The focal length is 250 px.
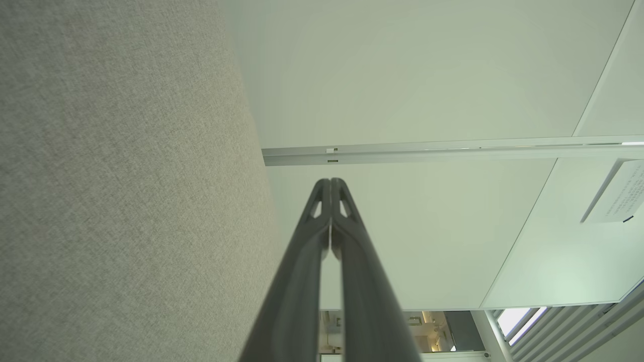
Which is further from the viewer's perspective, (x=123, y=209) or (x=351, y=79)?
(x=351, y=79)

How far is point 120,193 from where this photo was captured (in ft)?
0.518

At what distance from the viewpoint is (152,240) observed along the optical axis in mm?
183

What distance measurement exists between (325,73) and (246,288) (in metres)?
0.530

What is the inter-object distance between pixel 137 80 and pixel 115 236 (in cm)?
10.9

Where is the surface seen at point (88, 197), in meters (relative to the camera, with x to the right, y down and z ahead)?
(-0.136, 0.014, 0.137)

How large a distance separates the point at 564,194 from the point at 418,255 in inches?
21.39

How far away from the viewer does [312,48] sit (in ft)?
1.994

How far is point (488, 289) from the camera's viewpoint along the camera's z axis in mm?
1108

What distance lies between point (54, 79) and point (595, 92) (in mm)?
1006

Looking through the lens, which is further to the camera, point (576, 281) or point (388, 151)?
point (576, 281)

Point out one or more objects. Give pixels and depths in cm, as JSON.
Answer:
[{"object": "fabric", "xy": [115, 176], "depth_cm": 15.5}]

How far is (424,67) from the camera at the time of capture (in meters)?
0.614

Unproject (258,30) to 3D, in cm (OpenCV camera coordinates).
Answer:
(-15.5, -34.8, 59.2)

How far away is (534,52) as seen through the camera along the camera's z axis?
1.888 ft

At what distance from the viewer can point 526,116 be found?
26.31 inches

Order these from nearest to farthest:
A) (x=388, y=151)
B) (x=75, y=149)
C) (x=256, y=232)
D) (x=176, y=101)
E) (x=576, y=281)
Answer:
(x=75, y=149), (x=176, y=101), (x=256, y=232), (x=388, y=151), (x=576, y=281)

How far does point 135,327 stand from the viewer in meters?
0.167
